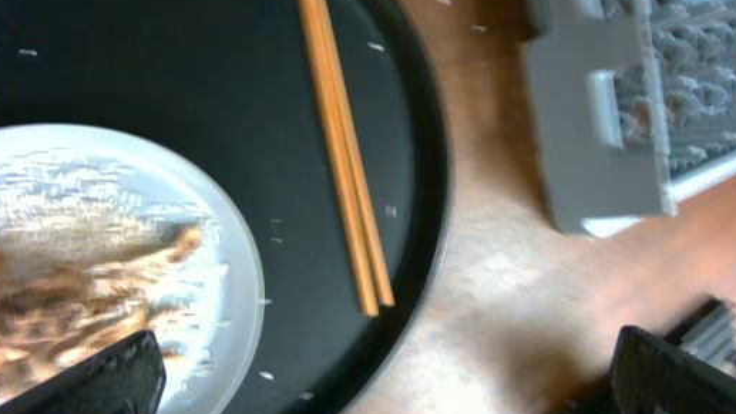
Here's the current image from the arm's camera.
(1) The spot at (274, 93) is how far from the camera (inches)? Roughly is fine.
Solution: 11 inches
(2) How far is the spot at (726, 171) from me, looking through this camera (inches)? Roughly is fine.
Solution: 15 inches
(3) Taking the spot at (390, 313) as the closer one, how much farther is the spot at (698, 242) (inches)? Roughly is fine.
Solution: 7 inches
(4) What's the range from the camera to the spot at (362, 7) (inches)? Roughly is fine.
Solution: 12 inches
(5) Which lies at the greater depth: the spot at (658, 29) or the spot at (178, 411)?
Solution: The spot at (658, 29)
